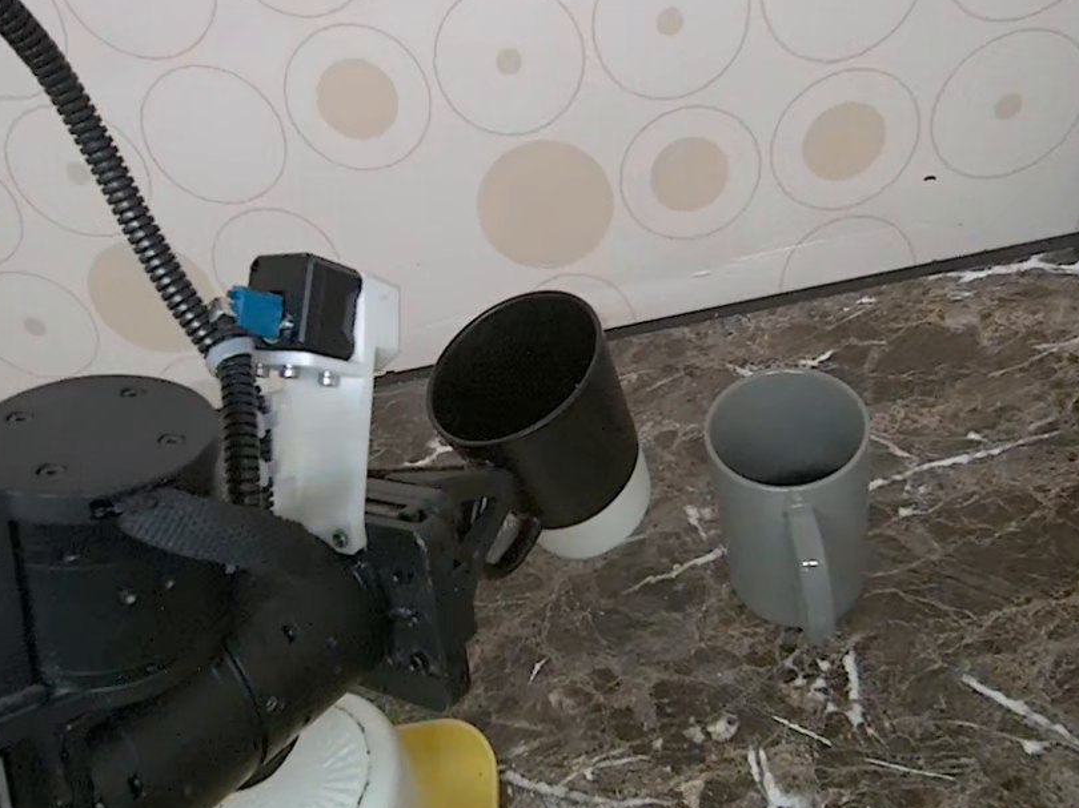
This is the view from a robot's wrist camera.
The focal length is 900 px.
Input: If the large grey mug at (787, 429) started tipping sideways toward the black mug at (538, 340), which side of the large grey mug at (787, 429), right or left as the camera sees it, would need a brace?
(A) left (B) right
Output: A
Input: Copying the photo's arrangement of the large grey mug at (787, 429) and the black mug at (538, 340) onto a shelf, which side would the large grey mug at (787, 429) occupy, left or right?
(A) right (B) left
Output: A
